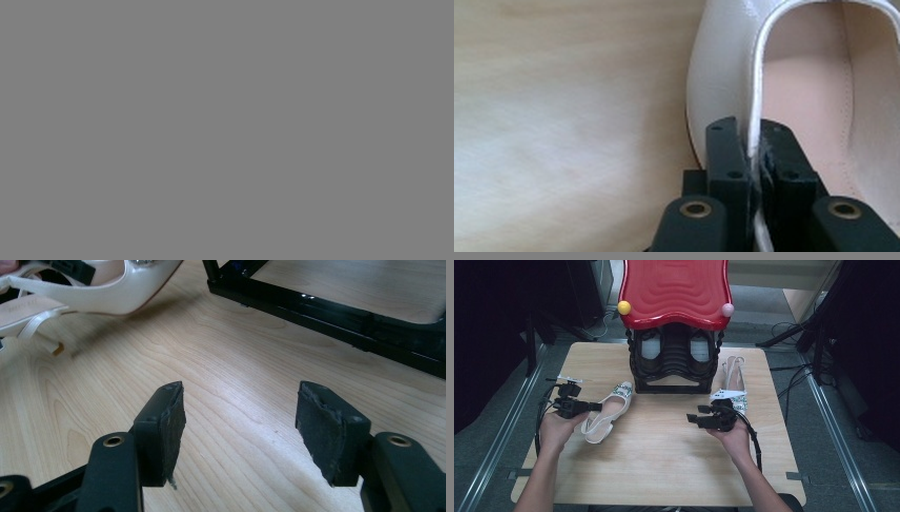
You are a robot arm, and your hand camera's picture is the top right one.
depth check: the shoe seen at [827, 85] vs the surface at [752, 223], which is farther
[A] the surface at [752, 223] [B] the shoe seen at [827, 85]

[B] the shoe seen at [827, 85]

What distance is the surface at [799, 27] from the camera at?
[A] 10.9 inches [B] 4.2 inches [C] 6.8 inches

[C] 6.8 inches

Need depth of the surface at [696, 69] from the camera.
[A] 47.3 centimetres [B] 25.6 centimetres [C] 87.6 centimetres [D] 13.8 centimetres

[D] 13.8 centimetres

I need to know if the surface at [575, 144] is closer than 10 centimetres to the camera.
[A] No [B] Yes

[A] No

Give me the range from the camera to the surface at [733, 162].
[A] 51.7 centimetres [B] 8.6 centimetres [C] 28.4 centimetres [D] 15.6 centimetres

[B] 8.6 centimetres

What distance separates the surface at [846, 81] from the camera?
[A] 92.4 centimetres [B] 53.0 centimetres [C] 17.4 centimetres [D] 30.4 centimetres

[C] 17.4 centimetres

